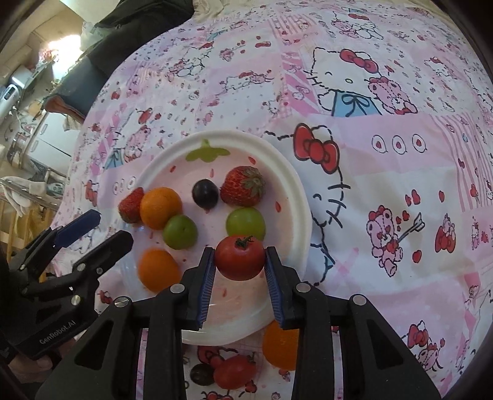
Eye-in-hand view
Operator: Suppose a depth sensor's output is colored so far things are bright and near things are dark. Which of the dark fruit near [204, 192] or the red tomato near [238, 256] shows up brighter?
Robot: the dark fruit
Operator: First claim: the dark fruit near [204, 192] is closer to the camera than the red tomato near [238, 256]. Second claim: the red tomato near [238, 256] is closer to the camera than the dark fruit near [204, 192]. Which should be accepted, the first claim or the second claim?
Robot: the second claim
